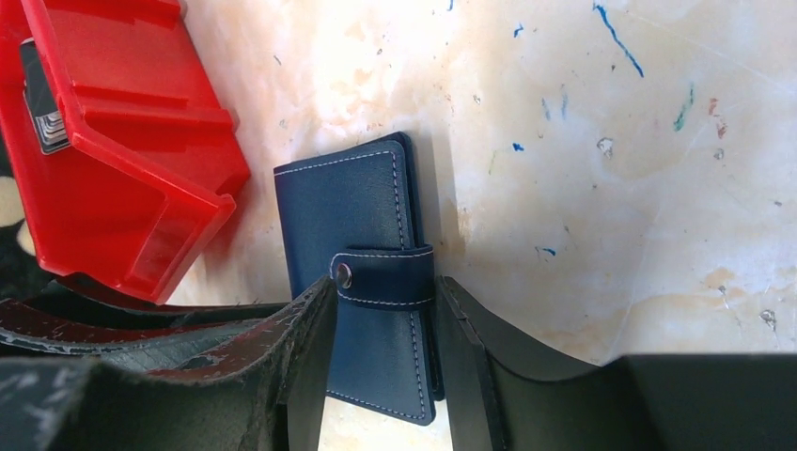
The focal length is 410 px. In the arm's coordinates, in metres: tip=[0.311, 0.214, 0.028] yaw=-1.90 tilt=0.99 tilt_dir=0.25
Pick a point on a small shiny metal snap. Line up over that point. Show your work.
Small shiny metal snap: pixel (344, 272)
Spot straight below the gripper: (388, 284)
Offset right in the picture ~ -0.018 m
Offset up in the picture ~ 0.002 m
Picture right, in the arm's axes = (cos(yaw), sin(yaw)) = (cos(-1.90), sin(-1.90)) = (-0.323, -0.946)
Picture up, in the arm's axes = (-sin(yaw), cos(yaw)) = (0.946, -0.323)
Move = offset right * picture right + offset up * picture up = -0.018 * (-0.323, -0.946) + 0.002 * (0.946, -0.323) = (0.008, 0.016) m
Goal = tip + move = (0.311, 0.214) + (0.008, 0.016) = (0.319, 0.230) m
Length of the move = sqrt(0.008**2 + 0.016**2) = 0.018 m
Lined up before the move (within 0.02 m)? 0.018 < 0.02, so yes
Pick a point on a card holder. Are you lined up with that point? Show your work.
Card holder: pixel (347, 192)
Spot straight below the gripper: (388, 284)
Offset right in the picture ~ -0.020 m
Offset up in the picture ~ 0.033 m
Picture right, in the arm's axes = (cos(yaw), sin(yaw)) = (cos(-1.90), sin(-1.90)) = (-0.323, -0.946)
Picture up, in the arm's axes = (-sin(yaw), cos(yaw)) = (0.946, -0.323)
Move = offset right * picture right + offset up * picture up = -0.020 * (-0.323, -0.946) + 0.033 * (0.946, -0.323) = (0.038, 0.008) m
Goal = tip + move = (0.311, 0.214) + (0.038, 0.008) = (0.349, 0.222) m
Length of the move = sqrt(0.038**2 + 0.008**2) = 0.039 m
Lined up (within 0.02 m)? 0.039 >= 0.02, so no
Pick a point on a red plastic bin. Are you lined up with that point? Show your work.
Red plastic bin: pixel (128, 202)
Spot straight below the gripper: (388, 284)
Offset right in the picture ~ -0.216 m
Offset up in the picture ~ 0.025 m
Picture right, in the arm's axes = (cos(yaw), sin(yaw)) = (cos(-1.90), sin(-1.90)) = (-0.323, -0.946)
Picture up, in the arm's axes = (-sin(yaw), cos(yaw)) = (0.946, -0.323)
Move = offset right * picture right + offset up * picture up = -0.216 * (-0.323, -0.946) + 0.025 * (0.946, -0.323) = (0.093, 0.196) m
Goal = tip + move = (0.311, 0.214) + (0.093, 0.196) = (0.404, 0.410) m
Length of the move = sqrt(0.093**2 + 0.196**2) = 0.217 m
Lined up (within 0.02 m)? 0.217 >= 0.02, so no
